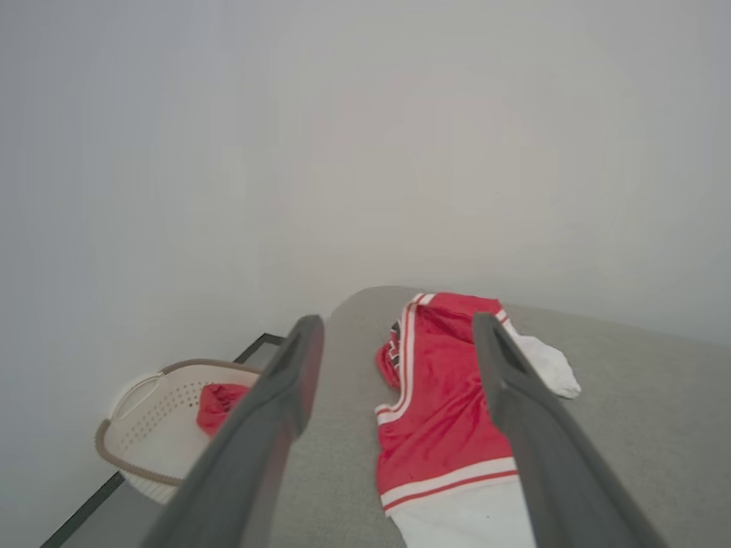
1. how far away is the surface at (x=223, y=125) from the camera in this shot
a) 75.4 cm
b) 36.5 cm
a
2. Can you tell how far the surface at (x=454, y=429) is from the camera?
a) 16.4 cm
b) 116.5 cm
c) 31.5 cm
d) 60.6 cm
c
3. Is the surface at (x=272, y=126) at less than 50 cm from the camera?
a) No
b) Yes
a
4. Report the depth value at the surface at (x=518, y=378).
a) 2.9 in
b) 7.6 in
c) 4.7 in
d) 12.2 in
a
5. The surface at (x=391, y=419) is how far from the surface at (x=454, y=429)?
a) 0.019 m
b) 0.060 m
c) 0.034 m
b
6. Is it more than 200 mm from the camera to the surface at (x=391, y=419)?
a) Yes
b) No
a
